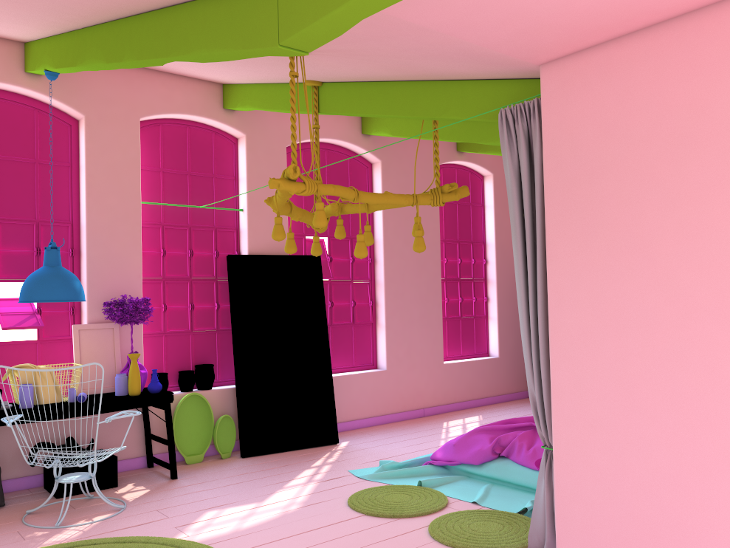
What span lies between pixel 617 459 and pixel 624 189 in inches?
53.7

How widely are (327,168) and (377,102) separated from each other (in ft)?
10.9

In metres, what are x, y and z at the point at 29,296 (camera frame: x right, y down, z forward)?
(-2.75, 0.18, 5.38)

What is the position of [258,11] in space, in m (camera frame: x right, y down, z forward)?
(-0.45, -1.10, 2.76)

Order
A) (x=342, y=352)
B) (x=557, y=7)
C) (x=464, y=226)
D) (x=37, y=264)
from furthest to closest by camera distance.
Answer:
(x=464, y=226), (x=342, y=352), (x=37, y=264), (x=557, y=7)

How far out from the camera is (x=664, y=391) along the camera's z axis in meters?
3.11

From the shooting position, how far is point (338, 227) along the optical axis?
5.62 m

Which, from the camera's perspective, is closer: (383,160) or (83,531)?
(83,531)

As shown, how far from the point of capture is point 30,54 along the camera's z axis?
597cm

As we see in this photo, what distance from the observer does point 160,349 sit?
7.06m

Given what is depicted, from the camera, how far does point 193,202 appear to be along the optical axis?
7.38 m

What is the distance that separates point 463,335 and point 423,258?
156 centimetres

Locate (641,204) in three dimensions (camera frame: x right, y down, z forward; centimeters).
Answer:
(136, -34, 321)

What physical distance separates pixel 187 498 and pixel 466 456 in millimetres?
2469

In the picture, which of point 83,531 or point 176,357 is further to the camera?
point 176,357

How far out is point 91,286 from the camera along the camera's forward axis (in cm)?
643

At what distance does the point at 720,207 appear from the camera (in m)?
2.92

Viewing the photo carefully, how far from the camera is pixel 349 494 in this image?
554cm

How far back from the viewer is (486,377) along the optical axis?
32.8 ft

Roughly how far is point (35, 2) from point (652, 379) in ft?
13.4

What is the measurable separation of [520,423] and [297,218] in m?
2.72

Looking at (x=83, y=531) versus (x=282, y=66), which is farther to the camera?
(x=282, y=66)

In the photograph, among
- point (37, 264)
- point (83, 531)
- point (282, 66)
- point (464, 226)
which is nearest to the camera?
point (83, 531)
